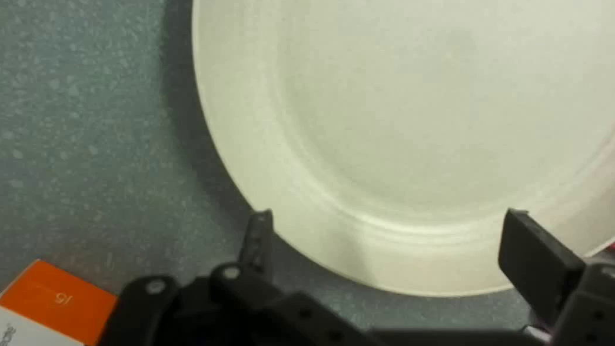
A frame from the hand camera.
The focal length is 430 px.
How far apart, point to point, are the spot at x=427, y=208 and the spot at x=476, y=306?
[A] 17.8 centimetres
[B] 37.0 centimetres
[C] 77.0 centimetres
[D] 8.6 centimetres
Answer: [D]
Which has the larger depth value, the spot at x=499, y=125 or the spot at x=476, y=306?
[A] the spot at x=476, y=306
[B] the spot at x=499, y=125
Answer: [A]
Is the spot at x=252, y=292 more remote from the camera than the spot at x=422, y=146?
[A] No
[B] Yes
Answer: [A]
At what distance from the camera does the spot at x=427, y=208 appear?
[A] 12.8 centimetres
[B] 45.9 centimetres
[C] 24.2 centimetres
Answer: [C]
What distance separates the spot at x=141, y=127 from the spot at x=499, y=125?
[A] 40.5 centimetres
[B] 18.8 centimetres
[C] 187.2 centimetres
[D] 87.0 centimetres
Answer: [B]
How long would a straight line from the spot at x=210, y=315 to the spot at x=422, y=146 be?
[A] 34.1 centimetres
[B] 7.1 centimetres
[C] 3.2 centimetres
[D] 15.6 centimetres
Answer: [D]
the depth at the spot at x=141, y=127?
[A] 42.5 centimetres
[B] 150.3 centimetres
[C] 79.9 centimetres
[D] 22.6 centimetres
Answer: [D]
